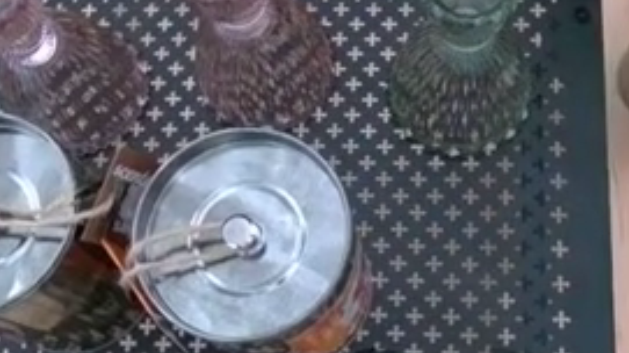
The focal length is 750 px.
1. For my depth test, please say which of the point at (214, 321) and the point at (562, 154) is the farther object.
The point at (562, 154).
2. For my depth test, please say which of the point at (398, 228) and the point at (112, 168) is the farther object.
The point at (398, 228).
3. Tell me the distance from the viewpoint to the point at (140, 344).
33.9 cm.
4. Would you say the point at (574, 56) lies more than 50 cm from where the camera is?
No.
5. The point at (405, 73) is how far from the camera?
34.9 cm.
